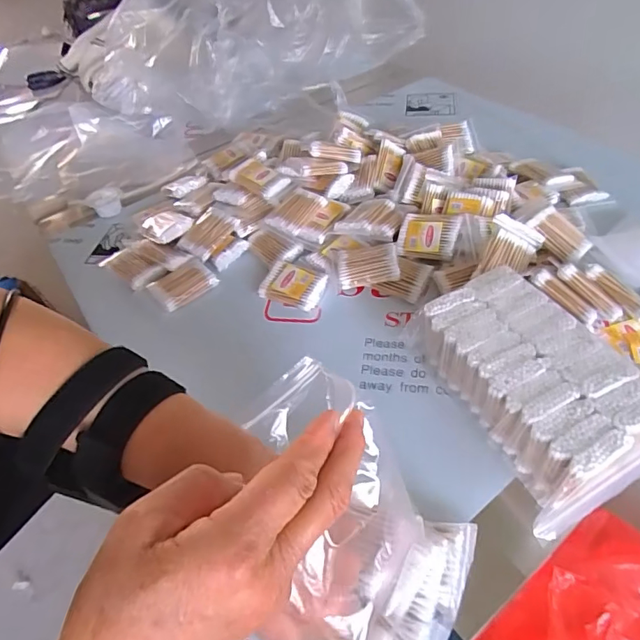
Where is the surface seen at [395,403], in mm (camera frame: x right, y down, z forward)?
(78, 84, 492)

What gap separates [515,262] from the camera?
53.8 centimetres

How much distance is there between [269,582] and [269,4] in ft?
2.961

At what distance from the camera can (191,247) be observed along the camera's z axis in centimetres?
64.6

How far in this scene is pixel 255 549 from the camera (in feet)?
0.616

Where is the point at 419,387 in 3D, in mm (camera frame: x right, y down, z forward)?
(105, 68, 499)

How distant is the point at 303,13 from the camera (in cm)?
79.8

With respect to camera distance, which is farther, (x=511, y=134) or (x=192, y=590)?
(x=511, y=134)

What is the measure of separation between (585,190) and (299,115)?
531 mm

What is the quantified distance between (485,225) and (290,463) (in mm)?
445

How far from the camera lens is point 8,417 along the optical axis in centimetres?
27.7

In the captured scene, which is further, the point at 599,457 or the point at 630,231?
the point at 630,231

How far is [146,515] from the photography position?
203 mm

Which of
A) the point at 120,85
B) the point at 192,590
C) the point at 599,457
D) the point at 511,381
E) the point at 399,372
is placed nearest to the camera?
the point at 192,590

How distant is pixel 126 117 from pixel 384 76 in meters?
0.544

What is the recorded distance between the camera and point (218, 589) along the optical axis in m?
0.182

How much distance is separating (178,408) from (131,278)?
40.1 centimetres

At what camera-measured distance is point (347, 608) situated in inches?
10.55

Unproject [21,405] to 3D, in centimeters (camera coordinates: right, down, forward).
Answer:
(-16.2, 4.5, 27.4)

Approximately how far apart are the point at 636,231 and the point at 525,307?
23.8 centimetres

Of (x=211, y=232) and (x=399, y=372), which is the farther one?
(x=211, y=232)

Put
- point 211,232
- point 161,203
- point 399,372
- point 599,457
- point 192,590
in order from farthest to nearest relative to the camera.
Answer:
1. point 161,203
2. point 211,232
3. point 399,372
4. point 599,457
5. point 192,590

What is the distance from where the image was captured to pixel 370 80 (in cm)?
101.0
